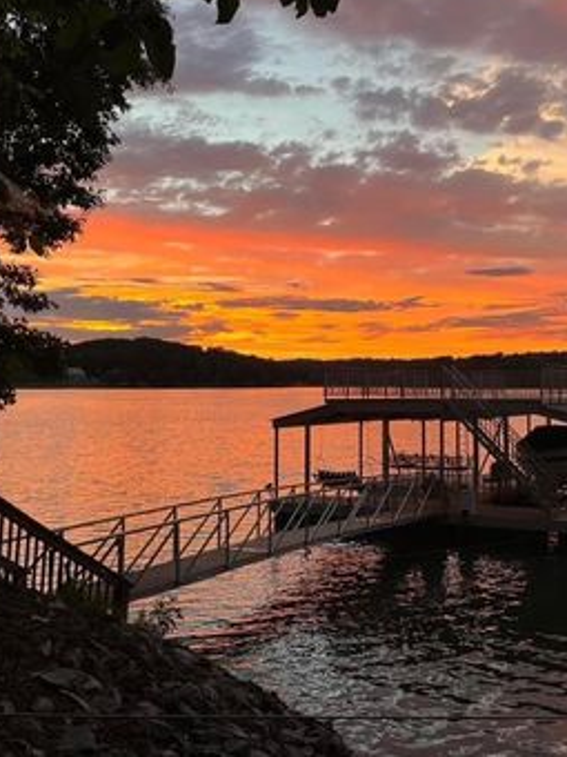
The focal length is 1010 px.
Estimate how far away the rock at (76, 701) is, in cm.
884.4
